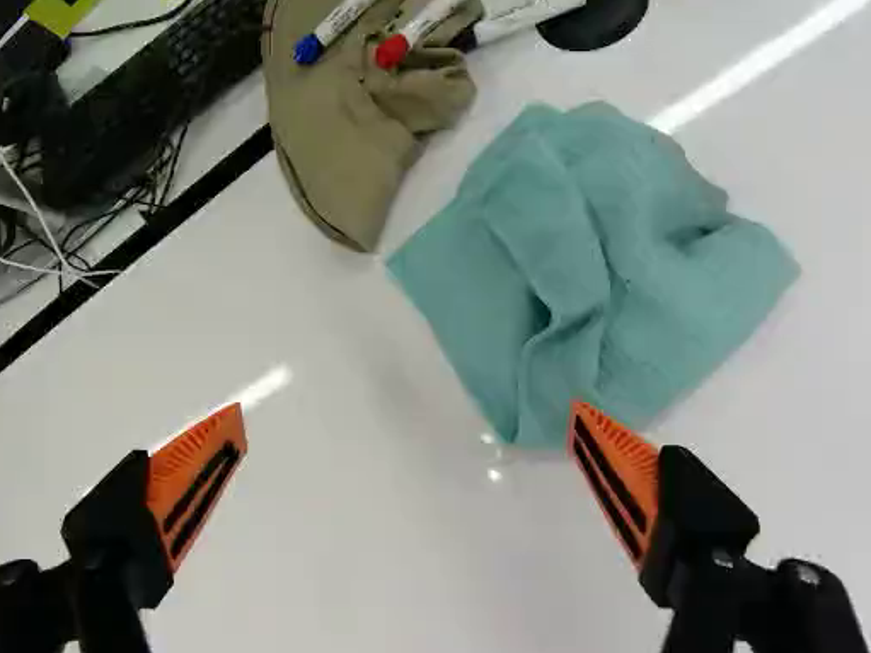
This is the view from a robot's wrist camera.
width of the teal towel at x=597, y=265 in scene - 21.4 cm
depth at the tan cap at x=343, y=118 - 37.1 cm
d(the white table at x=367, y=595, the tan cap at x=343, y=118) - 40.3 cm
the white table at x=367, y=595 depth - 31.4 cm
